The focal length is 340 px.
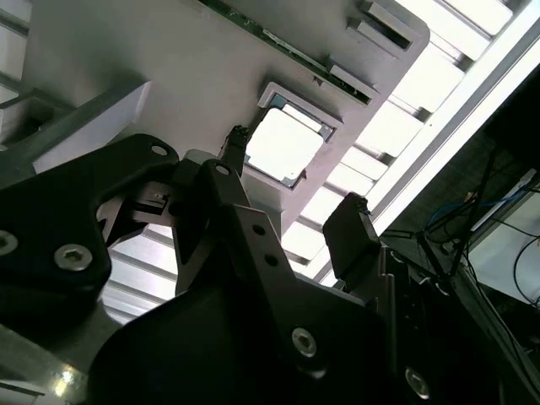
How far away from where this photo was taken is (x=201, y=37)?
0.20 meters

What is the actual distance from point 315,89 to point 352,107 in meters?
0.03

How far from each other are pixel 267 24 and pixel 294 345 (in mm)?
192

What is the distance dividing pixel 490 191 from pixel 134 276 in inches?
50.90

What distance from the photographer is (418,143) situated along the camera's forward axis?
0.25 meters

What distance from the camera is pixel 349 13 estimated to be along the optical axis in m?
0.20

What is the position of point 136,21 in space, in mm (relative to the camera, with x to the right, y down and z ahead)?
(-80, -109, 201)

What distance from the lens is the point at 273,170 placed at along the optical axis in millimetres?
238

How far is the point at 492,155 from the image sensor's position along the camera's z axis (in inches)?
44.53

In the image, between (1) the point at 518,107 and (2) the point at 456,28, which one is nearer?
(2) the point at 456,28

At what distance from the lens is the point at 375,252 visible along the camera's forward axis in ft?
0.41

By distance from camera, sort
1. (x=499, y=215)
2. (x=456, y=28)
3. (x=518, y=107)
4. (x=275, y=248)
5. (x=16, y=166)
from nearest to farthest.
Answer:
(x=275, y=248)
(x=16, y=166)
(x=456, y=28)
(x=518, y=107)
(x=499, y=215)

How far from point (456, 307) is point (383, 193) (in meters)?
0.18

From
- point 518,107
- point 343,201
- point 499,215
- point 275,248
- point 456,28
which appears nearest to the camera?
point 275,248

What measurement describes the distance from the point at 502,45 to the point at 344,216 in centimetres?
16.9

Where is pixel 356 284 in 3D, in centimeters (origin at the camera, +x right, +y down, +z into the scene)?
(3.2, 3.1, 12.3)

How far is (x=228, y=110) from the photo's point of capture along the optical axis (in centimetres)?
23.0

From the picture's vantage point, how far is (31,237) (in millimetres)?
62

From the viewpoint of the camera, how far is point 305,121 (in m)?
0.22

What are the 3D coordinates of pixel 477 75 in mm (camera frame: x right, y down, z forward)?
(140, -84, 221)

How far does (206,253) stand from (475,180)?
53.42 inches

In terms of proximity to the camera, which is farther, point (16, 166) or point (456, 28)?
point (456, 28)

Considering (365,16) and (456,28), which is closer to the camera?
(365,16)
